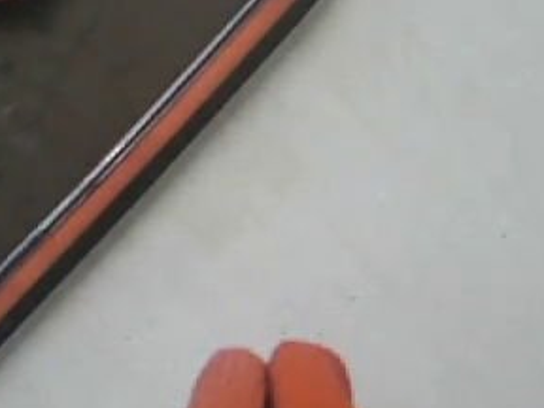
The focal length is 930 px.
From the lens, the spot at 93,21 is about 272 mm away.
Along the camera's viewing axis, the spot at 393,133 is 294 mm out.
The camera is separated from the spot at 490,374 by 304 mm.
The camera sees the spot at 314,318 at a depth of 292 mm.
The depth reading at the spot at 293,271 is 290 mm.
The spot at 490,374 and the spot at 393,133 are 85 mm apart.
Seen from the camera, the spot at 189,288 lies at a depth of 285 mm.
